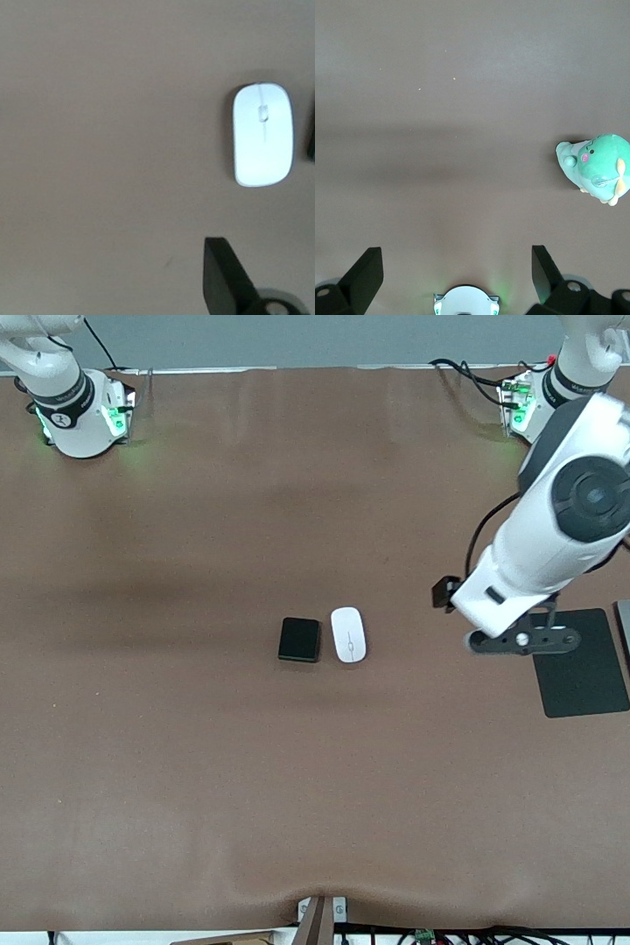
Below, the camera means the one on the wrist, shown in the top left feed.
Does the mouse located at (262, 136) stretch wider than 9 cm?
nope
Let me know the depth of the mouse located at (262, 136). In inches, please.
17 in
